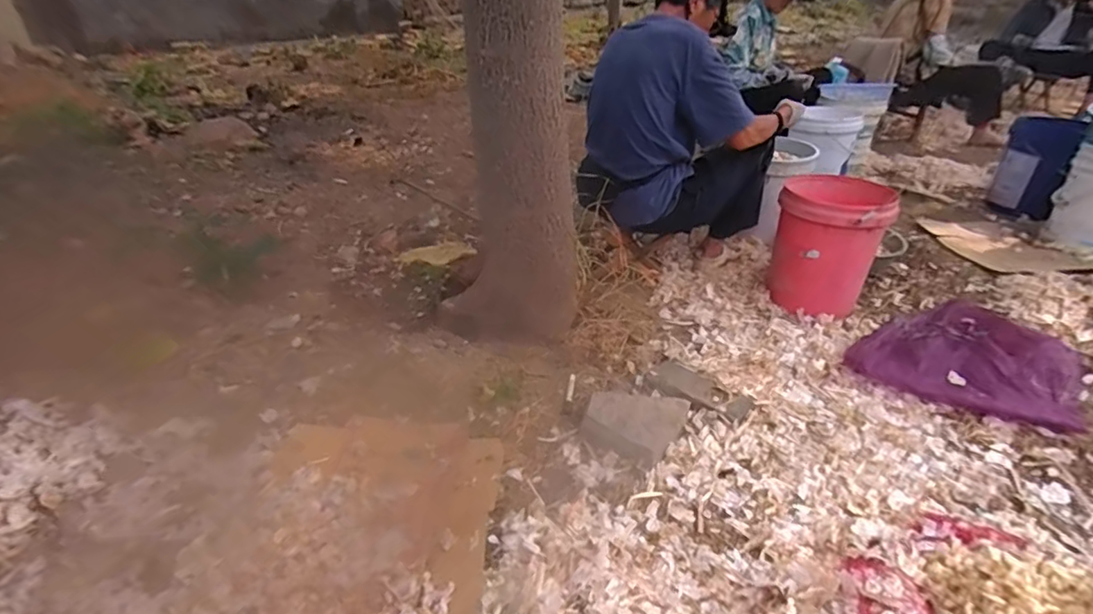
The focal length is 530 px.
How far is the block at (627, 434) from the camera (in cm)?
128.2
